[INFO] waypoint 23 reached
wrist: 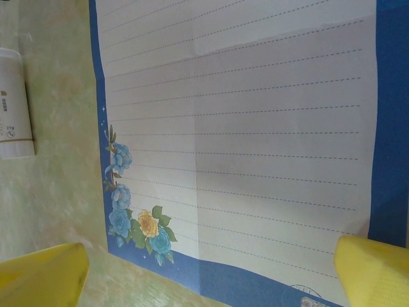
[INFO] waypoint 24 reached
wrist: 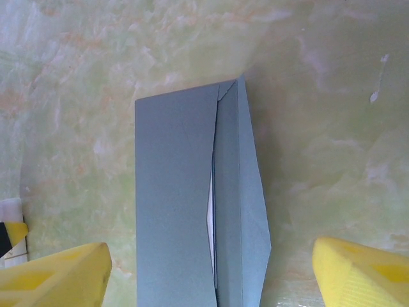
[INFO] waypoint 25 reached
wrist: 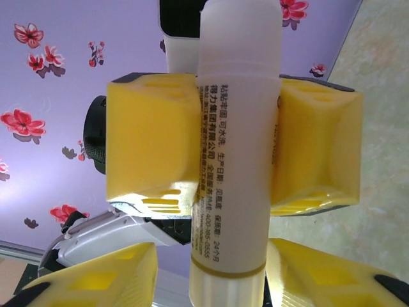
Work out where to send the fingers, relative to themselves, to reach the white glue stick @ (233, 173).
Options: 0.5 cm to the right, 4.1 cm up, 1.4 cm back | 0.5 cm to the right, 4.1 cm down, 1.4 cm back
0.5 cm to the right, 4.1 cm up, 1.4 cm back
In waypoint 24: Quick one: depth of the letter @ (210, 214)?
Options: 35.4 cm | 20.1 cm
20.1 cm
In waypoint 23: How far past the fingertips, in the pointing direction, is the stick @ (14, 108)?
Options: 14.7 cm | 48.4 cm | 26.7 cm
14.7 cm
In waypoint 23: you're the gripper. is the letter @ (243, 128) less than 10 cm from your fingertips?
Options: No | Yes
Yes
